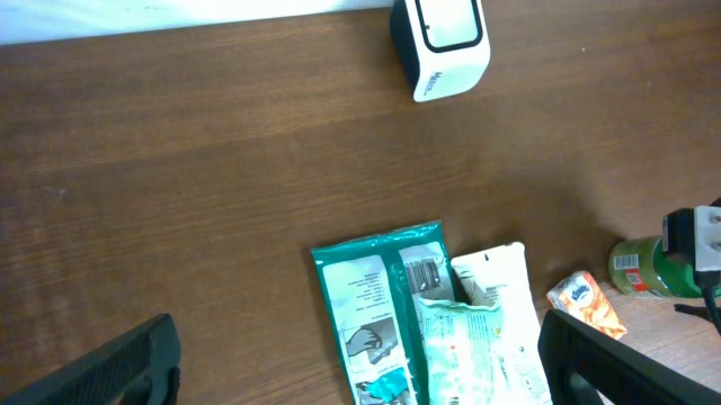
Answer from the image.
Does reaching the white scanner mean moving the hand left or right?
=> Right.
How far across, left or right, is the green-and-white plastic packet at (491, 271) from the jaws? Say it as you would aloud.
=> Right thirteen centimetres.
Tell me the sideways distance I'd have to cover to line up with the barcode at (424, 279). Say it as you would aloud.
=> Right six centimetres.
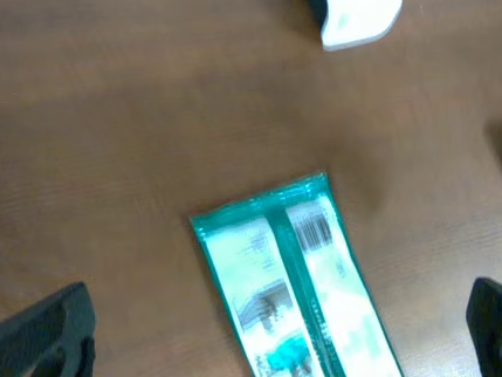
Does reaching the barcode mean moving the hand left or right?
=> Right.
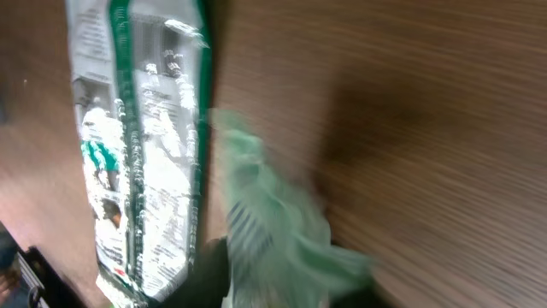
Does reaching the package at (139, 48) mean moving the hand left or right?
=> Left.
